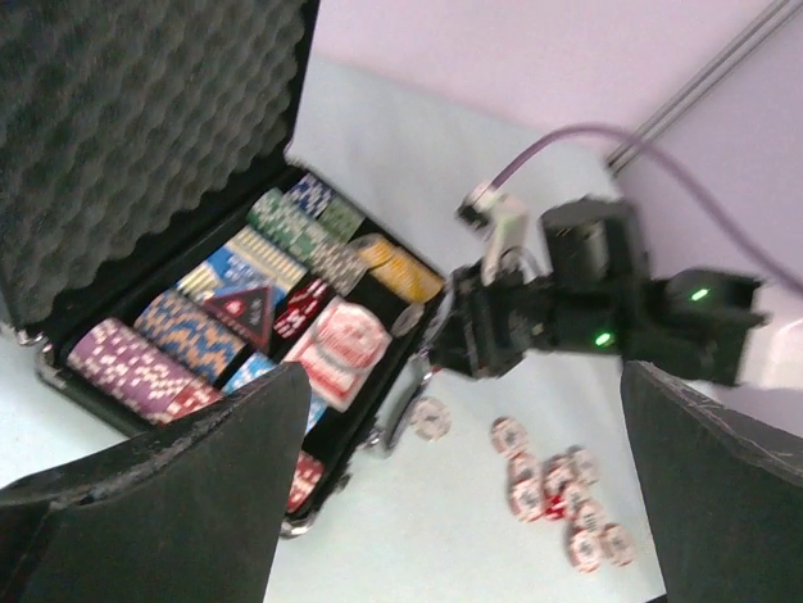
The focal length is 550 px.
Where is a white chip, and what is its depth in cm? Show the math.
Position in the image: (431, 422)
Edge pixels: (416, 404), (446, 434)
Apparent span = √((446 - 416)² + (434 - 404)²) = 42 px
Physical span ≈ 4.0 cm
Distance = focal length · physical span / apparent span = 550 · 4.0 / 42 = 52.4 cm
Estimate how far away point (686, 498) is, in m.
0.105
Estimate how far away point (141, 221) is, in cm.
39.3
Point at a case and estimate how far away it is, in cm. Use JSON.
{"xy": [110, 108], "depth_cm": 30.9}
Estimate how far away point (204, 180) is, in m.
0.442
